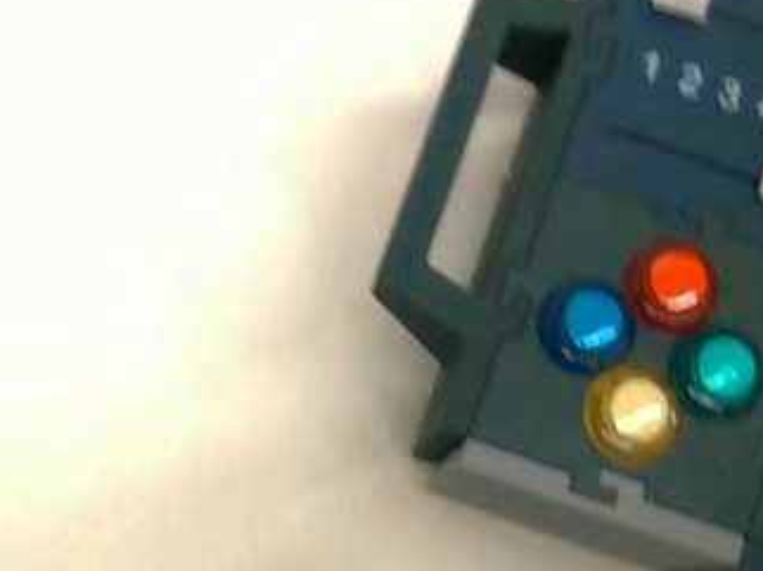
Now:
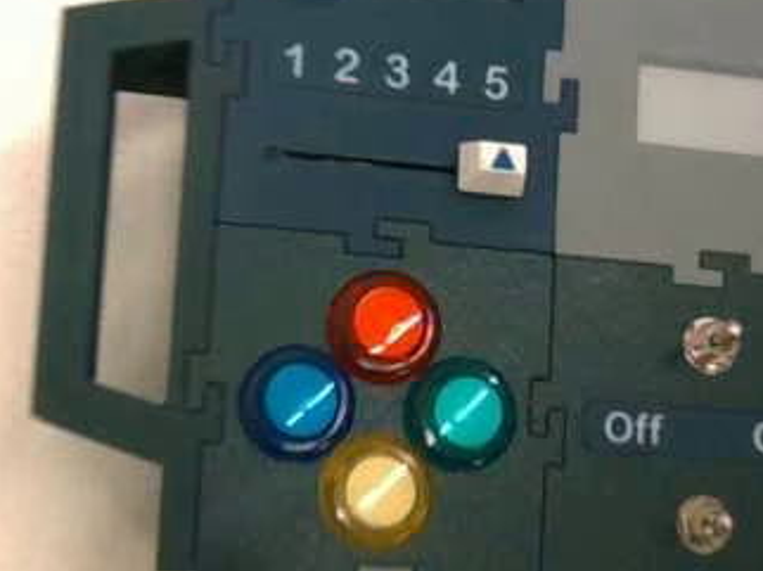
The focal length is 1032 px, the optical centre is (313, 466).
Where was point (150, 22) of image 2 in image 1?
[543, 10]
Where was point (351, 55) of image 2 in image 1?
[695, 70]
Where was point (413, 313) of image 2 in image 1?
[698, 282]
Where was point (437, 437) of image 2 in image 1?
[693, 383]
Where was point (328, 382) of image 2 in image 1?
[616, 315]
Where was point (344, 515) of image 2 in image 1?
[602, 424]
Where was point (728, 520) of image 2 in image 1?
out of view
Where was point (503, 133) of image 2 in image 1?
out of view
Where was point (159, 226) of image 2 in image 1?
[475, 193]
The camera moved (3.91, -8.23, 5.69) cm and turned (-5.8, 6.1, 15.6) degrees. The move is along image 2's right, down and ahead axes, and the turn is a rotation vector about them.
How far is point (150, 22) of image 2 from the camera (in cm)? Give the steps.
Same point in image 1: (543, 10)
Lens distortion: small
Corrected for the turn = (543, 10) rotated by (5.8, -6.1, -15.6) degrees = (290, -147)
Parallax in y = -147 - 22 = -169 px
Pixels from centre = -147 - 466 = -613 px
Depth = (focal length * move down - pixels from centre * move ahead) / parallax = (1032 * (-8.23) - (-613) * 5.69) / (-169) = (-8493.36 - (-3487.97)) / (-169) = -5005.39 / (-169) = 29.6 cm
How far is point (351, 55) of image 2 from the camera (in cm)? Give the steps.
Same point in image 1: (695, 70)
Lens distortion: small
Corrected for the turn = (695, 70) rotated by (5.8, -6.1, -15.6) degrees = (456, -118)
Parallax in y = -118 - 55 = -173 px
Pixels from centre = -118 - 466 = -584 px
Depth = (focal length * move down - pixels from centre * move ahead) / parallax = (1032 * (-8.23) - (-584) * 5.69) / (-173) = (-8493.36 - (-3322.96)) / (-173) = -5170.4 / (-173) = 29.9 cm
